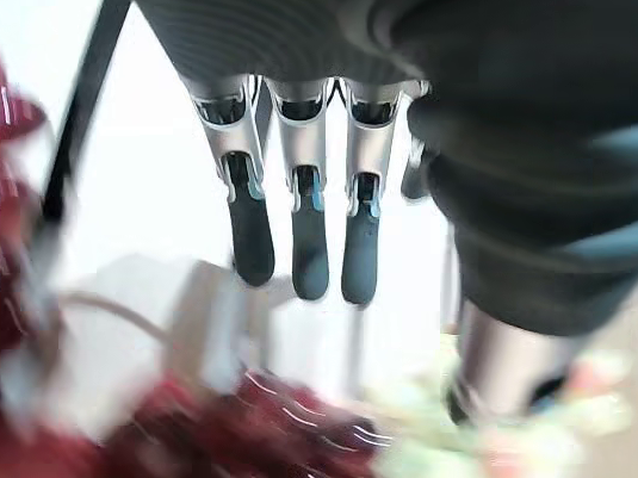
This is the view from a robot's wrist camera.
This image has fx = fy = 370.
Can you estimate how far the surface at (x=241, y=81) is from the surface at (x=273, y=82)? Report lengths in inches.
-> 0.4 inches
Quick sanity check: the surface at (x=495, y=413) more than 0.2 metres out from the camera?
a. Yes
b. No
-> b.
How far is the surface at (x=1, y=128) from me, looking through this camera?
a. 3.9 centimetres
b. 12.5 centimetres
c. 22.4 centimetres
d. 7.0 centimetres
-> b.
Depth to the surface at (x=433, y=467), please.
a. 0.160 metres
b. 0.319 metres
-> a.
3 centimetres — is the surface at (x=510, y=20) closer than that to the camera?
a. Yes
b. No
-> b.
